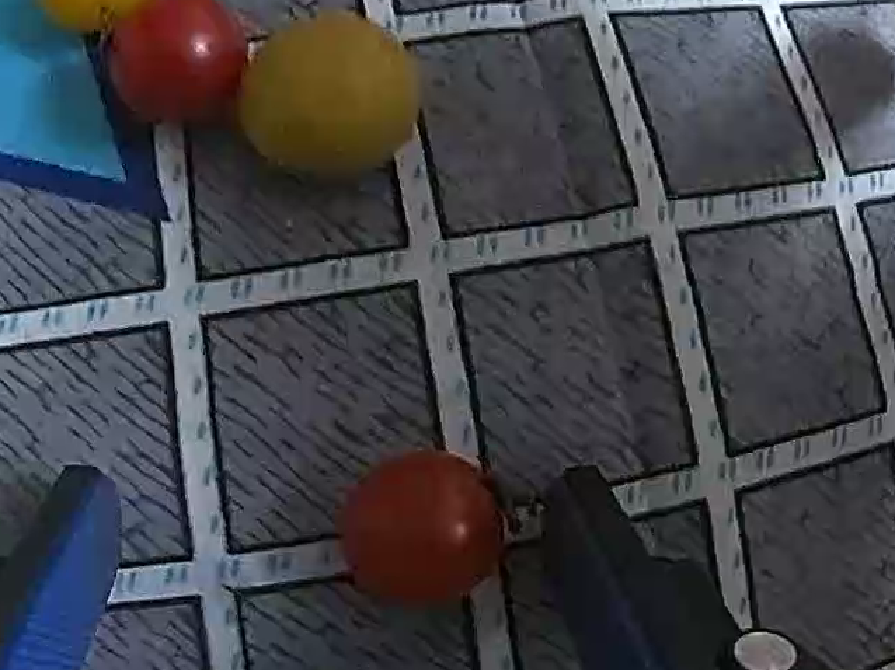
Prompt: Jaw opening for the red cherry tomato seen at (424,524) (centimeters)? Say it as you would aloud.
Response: two centimetres

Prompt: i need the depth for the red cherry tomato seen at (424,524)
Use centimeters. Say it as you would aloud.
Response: eleven centimetres

